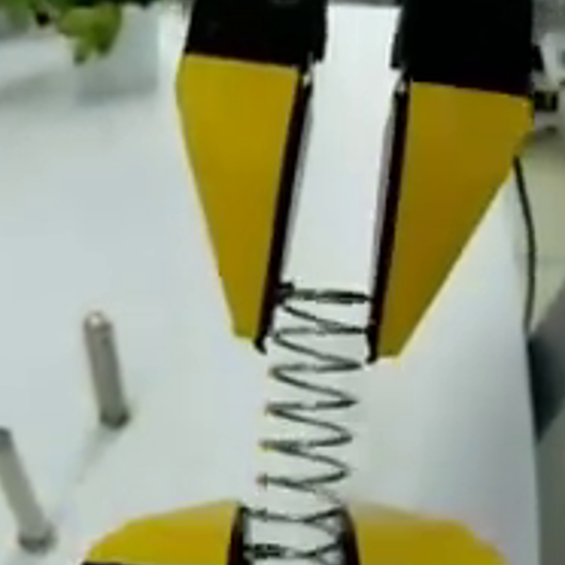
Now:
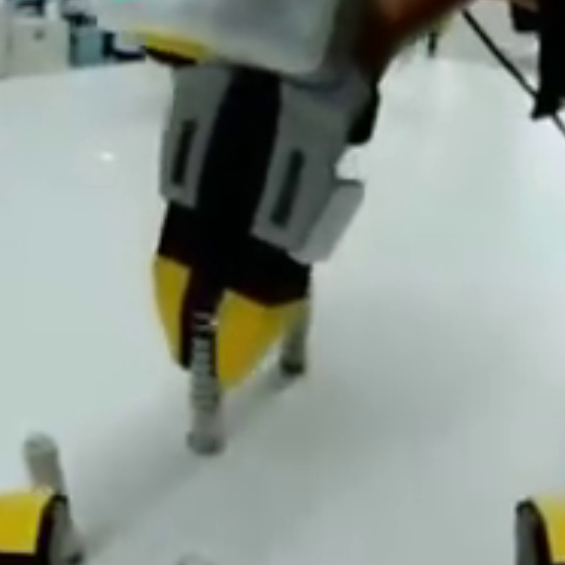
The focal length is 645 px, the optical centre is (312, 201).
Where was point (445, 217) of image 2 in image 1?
hidden
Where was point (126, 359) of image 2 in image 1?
out of view
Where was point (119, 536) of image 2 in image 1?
out of view
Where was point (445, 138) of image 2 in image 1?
hidden
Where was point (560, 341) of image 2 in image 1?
hidden
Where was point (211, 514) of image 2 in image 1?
out of view
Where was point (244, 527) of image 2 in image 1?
out of view
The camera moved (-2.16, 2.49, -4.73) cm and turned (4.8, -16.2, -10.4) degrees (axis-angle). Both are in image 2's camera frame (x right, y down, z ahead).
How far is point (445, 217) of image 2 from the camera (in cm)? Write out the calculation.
In image 1: hidden, so can't triangulate
Estimated depth ~ 59.8 cm
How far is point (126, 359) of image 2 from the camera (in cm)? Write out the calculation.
In image 1: out of view, so can't triangulate
Estimated depth ~ 33.3 cm
